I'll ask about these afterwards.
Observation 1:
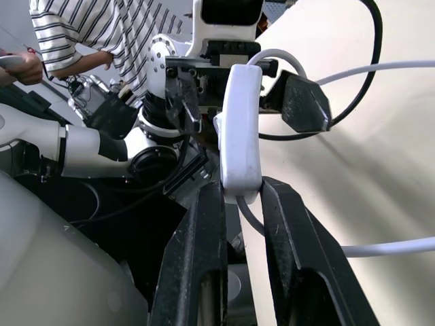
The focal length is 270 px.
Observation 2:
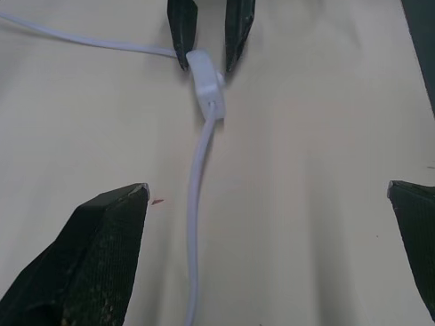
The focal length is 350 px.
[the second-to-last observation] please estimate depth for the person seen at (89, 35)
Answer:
106.0 centimetres.
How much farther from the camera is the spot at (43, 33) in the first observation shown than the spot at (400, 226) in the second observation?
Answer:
90.4 centimetres.
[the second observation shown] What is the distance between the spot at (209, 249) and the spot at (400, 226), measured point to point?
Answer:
11.3 centimetres.
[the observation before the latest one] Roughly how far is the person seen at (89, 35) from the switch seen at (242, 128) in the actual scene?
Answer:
119.9 centimetres.
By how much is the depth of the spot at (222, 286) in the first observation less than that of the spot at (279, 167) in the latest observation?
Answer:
14.9 centimetres.
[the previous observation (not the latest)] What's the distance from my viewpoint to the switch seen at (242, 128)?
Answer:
9.5 centimetres.
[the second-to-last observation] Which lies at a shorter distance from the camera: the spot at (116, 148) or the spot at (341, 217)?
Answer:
The spot at (341, 217).
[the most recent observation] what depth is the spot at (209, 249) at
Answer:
18.7 centimetres.
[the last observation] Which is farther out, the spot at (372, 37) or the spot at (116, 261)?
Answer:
The spot at (372, 37).
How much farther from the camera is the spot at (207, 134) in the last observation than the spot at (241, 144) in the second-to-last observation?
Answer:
13.0 centimetres.
